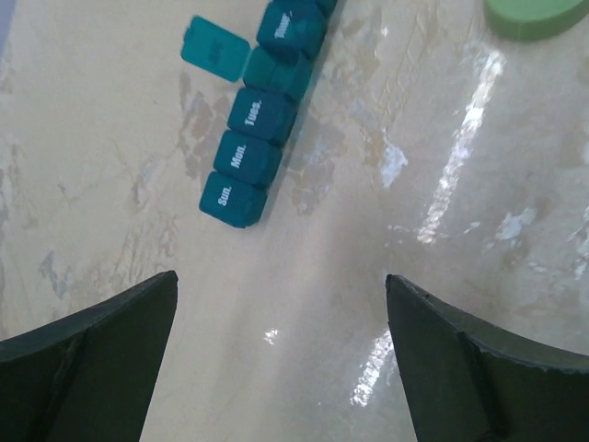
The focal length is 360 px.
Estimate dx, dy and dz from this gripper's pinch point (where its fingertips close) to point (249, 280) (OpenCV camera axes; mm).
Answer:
(-26, 14, 95)

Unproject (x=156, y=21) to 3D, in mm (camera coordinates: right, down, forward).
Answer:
(-129, -181, 318)

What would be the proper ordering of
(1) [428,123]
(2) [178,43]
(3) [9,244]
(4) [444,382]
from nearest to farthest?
(4) [444,382], (1) [428,123], (2) [178,43], (3) [9,244]

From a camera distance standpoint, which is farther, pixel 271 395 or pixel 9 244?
pixel 9 244

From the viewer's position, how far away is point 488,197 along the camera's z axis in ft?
0.58

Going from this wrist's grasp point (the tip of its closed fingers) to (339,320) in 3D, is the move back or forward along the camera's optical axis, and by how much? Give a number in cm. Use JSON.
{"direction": "forward", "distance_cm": 6.2}

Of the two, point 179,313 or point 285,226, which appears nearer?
point 285,226

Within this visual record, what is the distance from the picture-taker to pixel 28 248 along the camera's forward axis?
1.296ft

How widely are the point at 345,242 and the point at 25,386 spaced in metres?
0.17

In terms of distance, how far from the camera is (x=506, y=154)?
6.90 inches

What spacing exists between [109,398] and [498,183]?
0.18 metres

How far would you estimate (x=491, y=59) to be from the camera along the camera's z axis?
0.18m

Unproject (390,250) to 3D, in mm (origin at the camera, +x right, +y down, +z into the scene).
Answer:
(50, 14, 199)

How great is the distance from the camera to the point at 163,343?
0.13 metres

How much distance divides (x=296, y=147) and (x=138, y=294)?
5.84 inches

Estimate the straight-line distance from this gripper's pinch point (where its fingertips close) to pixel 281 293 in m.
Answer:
0.09

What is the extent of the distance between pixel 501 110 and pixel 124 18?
347 mm

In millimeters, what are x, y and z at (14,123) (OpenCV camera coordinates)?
(-354, -124, 439)

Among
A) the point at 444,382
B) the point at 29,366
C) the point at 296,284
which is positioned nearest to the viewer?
the point at 29,366

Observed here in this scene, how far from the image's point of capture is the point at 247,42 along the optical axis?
0.23 meters

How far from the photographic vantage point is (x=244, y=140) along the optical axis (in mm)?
226

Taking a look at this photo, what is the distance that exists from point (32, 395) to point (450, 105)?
203 millimetres

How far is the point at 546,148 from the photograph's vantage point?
167mm

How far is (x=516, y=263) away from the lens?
169mm

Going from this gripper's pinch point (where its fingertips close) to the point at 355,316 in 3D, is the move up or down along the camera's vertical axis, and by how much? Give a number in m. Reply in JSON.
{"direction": "down", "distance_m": 0.028}

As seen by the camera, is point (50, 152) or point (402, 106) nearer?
point (402, 106)

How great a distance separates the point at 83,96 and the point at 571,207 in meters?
0.42
